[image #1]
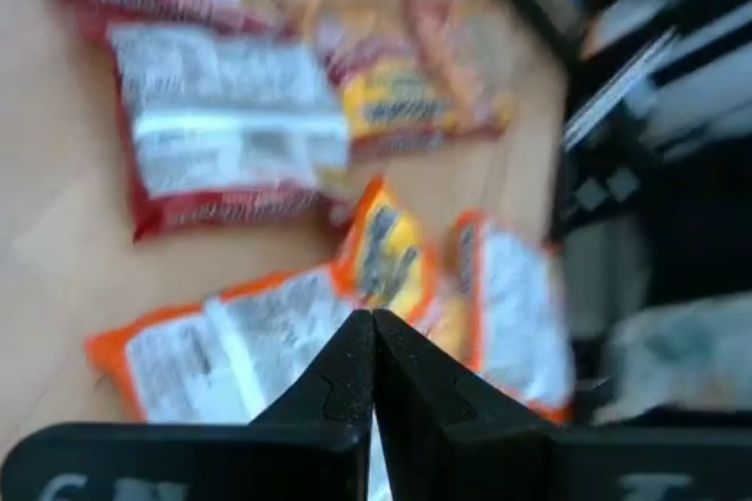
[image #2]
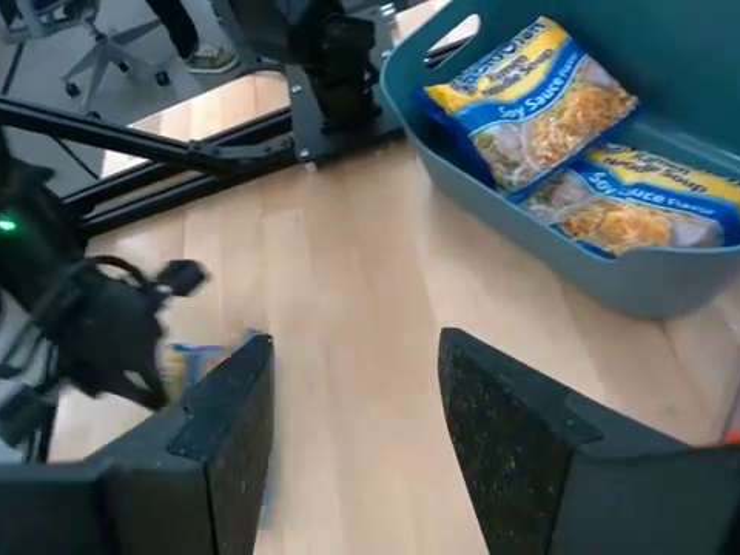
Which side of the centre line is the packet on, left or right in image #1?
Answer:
Left.
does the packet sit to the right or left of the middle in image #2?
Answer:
Right.
